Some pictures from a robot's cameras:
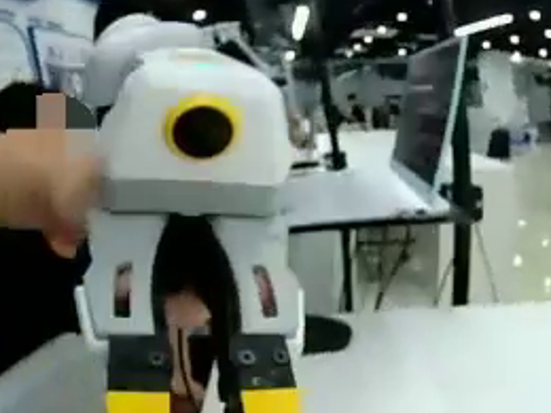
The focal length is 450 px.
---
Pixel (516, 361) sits 48.1 cm from the camera.
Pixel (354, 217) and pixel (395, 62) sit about 533.1 cm from each other.
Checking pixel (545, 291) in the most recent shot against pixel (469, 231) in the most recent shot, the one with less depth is pixel (469, 231) in the most recent shot.
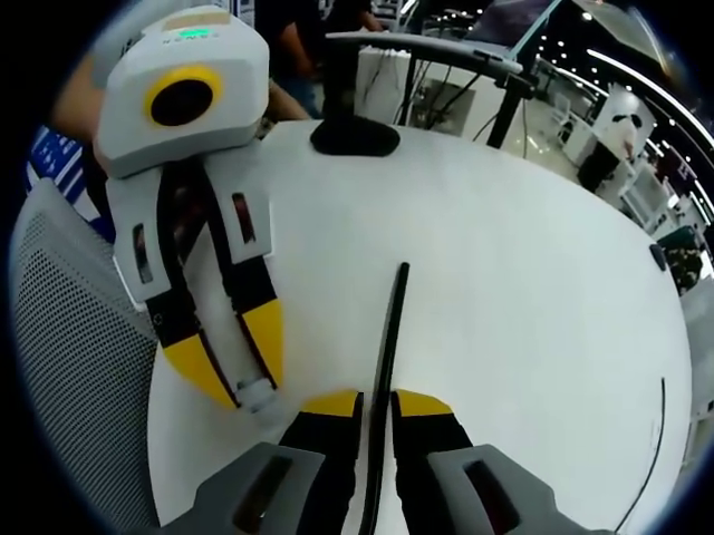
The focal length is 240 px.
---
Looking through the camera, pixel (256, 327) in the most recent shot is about 10.3 cm away.
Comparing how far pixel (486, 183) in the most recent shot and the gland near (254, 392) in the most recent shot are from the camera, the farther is pixel (486, 183) in the most recent shot.
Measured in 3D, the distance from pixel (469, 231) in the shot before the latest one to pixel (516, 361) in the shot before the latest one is 30.1 cm.
